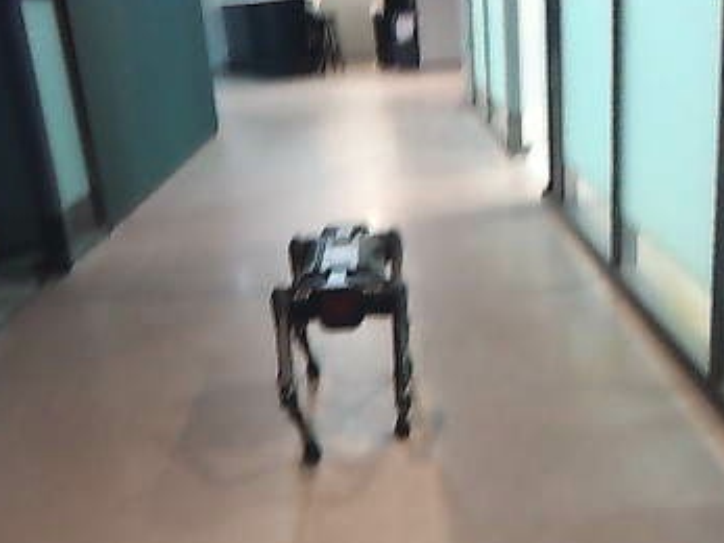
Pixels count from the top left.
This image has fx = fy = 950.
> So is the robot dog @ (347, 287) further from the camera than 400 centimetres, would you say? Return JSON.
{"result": false}
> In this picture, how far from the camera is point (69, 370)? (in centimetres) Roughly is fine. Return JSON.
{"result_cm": 284}
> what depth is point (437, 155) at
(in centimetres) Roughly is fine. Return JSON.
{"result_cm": 526}
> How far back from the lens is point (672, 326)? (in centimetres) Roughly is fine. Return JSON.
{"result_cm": 261}
